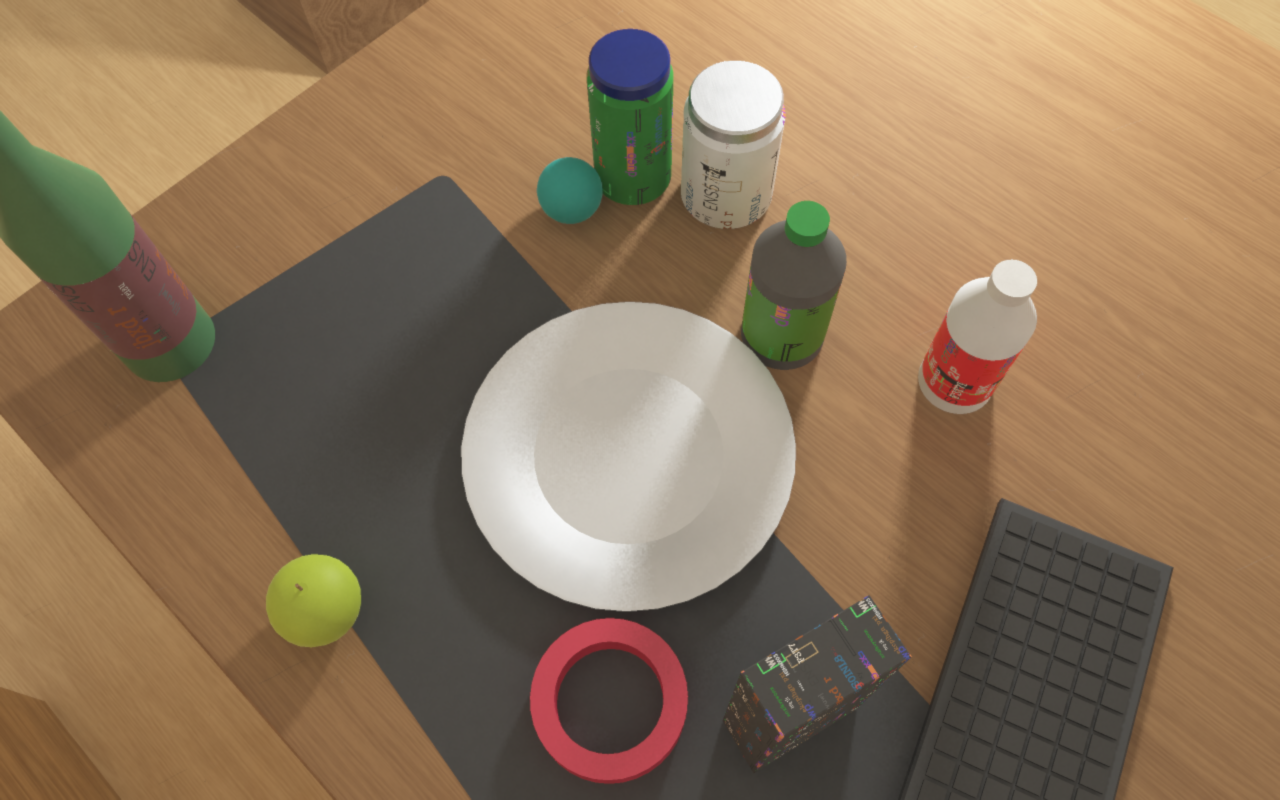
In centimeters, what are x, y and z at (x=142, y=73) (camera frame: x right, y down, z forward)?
(-85.8, -56.3, 179.9)

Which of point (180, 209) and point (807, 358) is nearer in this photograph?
point (807, 358)

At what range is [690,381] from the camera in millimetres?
845

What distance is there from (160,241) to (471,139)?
0.289m

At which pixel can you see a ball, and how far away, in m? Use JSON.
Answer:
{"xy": [569, 190], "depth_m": 0.873}

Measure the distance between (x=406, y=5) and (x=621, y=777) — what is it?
59.34 inches

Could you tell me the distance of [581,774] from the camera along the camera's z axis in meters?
0.699

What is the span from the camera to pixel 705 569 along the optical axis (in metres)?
0.767

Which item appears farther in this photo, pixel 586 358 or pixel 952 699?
pixel 586 358

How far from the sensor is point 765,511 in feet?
2.575

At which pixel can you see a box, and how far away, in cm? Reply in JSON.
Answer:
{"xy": [812, 682], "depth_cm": 57.4}

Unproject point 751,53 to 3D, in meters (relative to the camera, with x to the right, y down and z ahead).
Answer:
(0.107, -0.333, 1.003)

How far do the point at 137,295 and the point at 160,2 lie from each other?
4.499 feet

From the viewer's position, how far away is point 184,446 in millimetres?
833

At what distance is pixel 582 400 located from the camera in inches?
33.10

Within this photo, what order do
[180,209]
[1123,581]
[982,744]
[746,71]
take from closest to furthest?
[982,744]
[1123,581]
[746,71]
[180,209]

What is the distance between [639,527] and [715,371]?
0.470 ft

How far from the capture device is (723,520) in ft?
2.590

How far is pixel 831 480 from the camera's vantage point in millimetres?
813
